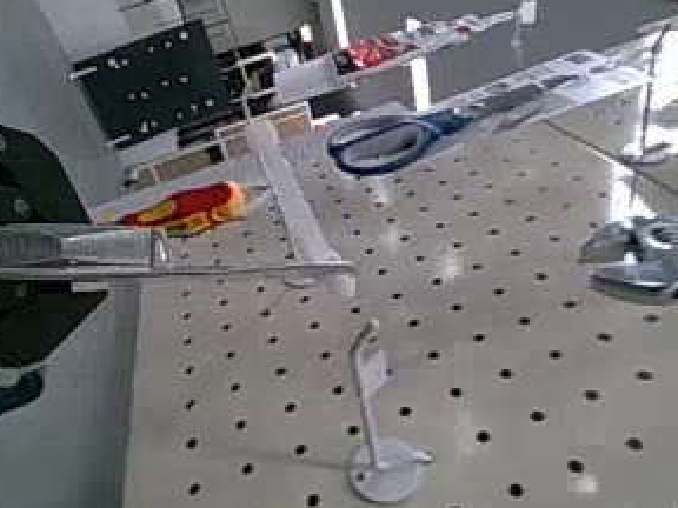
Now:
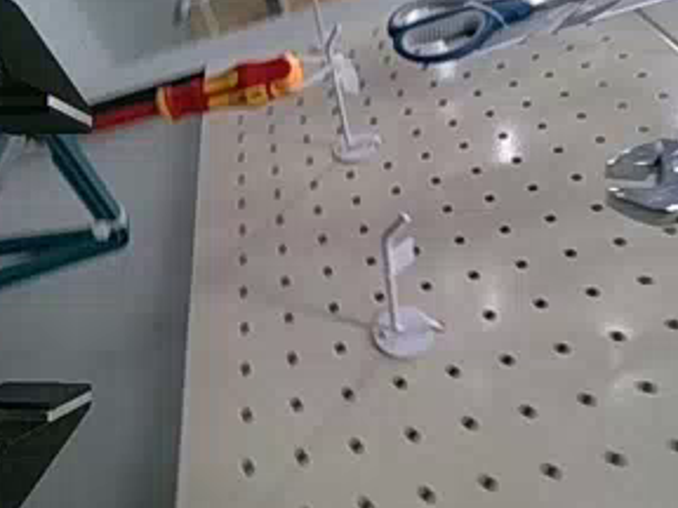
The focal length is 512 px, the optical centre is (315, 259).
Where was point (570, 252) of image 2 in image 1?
[555, 354]
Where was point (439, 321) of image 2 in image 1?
[425, 451]
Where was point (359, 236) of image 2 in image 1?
[321, 363]
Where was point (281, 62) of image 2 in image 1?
[220, 186]
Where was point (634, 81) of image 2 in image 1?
[571, 184]
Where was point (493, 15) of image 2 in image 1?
[429, 128]
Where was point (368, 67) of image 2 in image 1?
[312, 194]
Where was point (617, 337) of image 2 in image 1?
[634, 445]
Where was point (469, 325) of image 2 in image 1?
[462, 452]
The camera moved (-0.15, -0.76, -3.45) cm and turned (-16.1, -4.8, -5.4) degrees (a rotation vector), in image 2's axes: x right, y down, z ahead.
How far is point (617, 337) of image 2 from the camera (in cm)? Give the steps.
In image 1: (634, 445)
Lens distortion: small
With the camera's turn undone = (634, 445) rotated by (16.1, 4.8, 5.4) degrees = (660, 329)
Disparity in x = 660 − 617 = 43 px
Pixels from centre = 660 − 315 = 345 px
Depth = (focal length × move right − pixels from centre × move ahead) ÷ disparity = (512 × (-0.15) − 345 × (-3.45)) ÷ 43 = (-76.8 − (-1190.25)) ÷ 43 = 1113.45 ÷ 43 = 25.9 cm
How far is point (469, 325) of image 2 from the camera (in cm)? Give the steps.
In image 1: (462, 452)
Lens distortion: small
With the camera's turn undone = (462, 452) rotated by (16.1, 4.8, 5.4) degrees = (487, 317)
Disparity in x = 487 − 469 = 18 px
Pixels from centre = 487 − 315 = 172 px
Depth = (focal length × move right − pixels from centre × move ahead) ÷ disparity = (512 × (-0.15) − 172 × (-3.45)) ÷ 18 = (-76.8 − (-593.4)) ÷ 18 = 516.6 ÷ 18 = 28.7 cm
